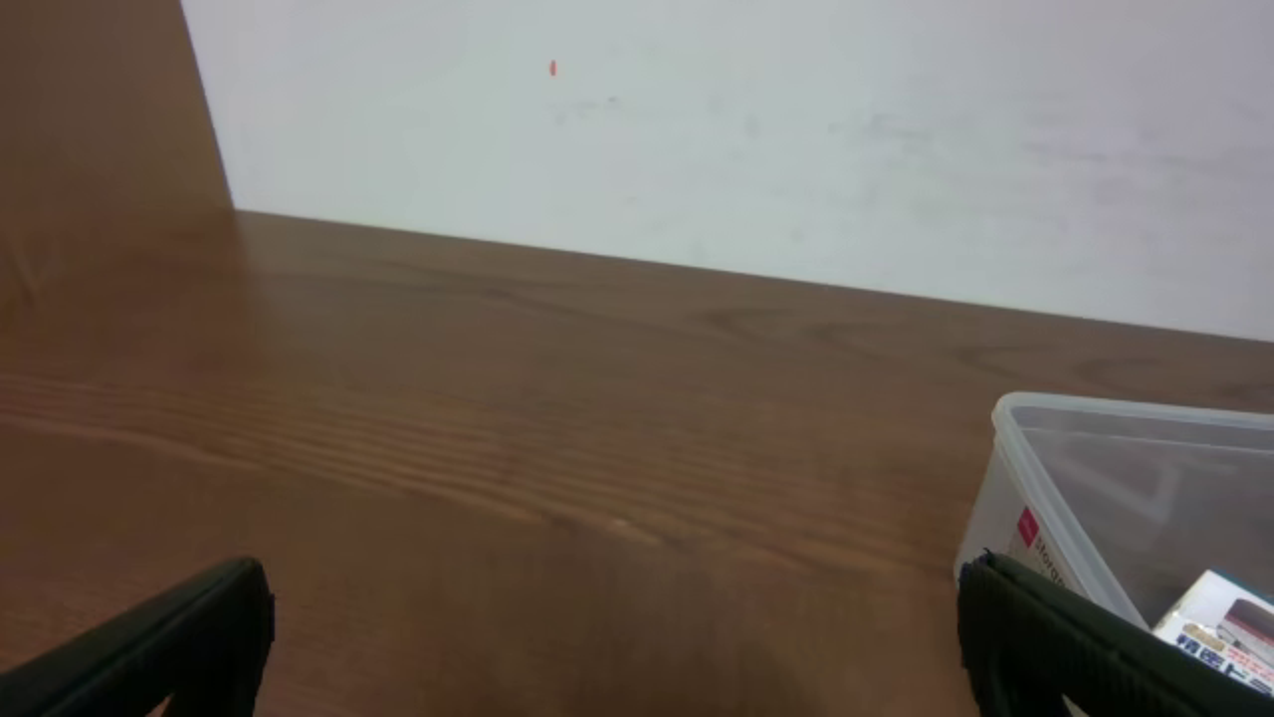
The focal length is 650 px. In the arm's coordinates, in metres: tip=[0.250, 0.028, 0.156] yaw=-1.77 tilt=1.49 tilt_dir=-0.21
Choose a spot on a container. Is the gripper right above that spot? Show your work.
Container: at (1125, 496)
Where the gripper would land: below the picture
Offset right in the picture ≈ 0.236 m
Offset up in the picture ≈ 0.160 m
Picture right, in the arm's axes = (cos(yaw), sin(yaw)) = (cos(-1.77), sin(-1.77)) = (-0.198, -0.980)
Picture up, in the arm's axes = (-sin(yaw), cos(yaw)) = (0.980, -0.198)
Move = offset right × picture right + offset up × picture up = 0.236 × (-0.198, -0.980) + 0.160 × (0.980, -0.198) = (0.110, -0.263) m
New position = tip + move = (0.250, 0.028) + (0.110, -0.263) = (0.360, -0.235) m
Length of the move = √(0.110² + (-0.263)²) = 0.285 m
Lined up (within 0.02 m)? 0.285 ≥ 0.02, so no
